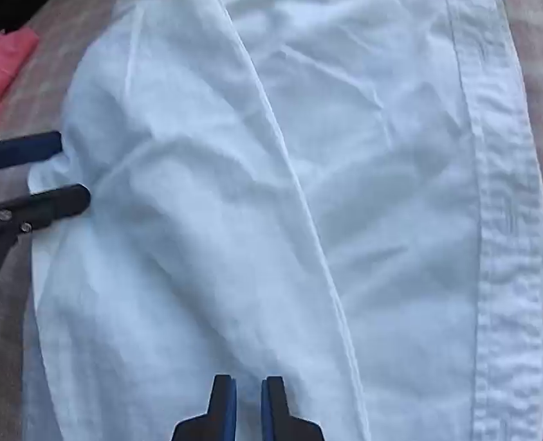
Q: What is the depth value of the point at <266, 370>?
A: In camera coordinates, the point at <266, 370> has a depth of 13.7cm.
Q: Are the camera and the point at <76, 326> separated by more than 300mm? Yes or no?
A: No.
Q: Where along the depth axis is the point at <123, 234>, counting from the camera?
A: Relative to the camera, the point at <123, 234> sits at a depth of 17.7cm.
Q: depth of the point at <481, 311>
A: In camera coordinates, the point at <481, 311> has a depth of 13.1cm.
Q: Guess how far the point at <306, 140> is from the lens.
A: The distance from the camera to the point at <306, 140> is 17.4cm.
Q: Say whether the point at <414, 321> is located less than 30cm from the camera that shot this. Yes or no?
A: Yes.
